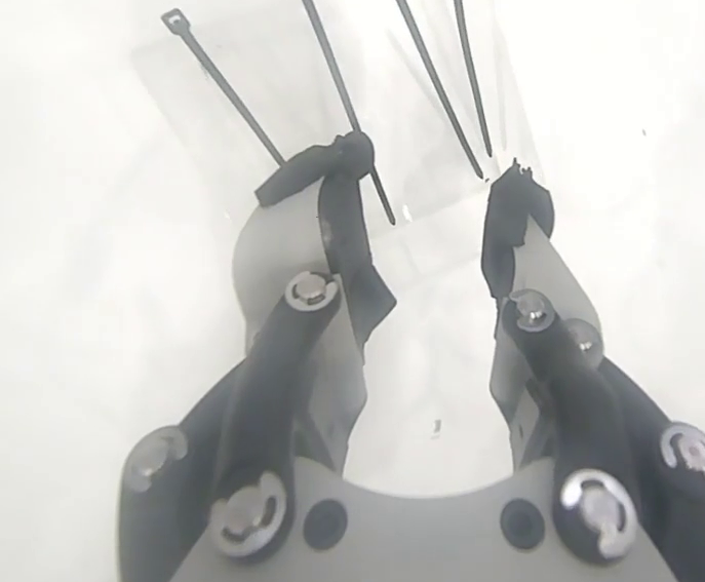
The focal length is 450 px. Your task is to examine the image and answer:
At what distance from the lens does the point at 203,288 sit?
19.8 centimetres

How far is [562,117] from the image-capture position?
0.164 metres

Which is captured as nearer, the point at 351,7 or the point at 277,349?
the point at 277,349

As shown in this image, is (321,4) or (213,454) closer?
(213,454)

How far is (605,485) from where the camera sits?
2.41 inches

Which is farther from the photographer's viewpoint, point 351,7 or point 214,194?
point 214,194

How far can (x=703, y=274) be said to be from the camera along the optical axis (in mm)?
204

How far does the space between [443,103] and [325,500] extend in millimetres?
139

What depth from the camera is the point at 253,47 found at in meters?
0.151

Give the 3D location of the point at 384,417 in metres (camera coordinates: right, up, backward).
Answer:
(0.018, -0.057, -0.235)

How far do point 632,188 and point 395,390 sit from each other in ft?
0.470

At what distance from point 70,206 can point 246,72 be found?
7.9 cm

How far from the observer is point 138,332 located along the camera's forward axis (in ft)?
0.678

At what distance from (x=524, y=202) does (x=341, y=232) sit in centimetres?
4.9

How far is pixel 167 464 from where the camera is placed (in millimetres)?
83

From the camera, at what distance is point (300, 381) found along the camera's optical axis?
0.085m

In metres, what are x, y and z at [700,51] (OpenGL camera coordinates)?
(0.142, 0.096, -0.150)
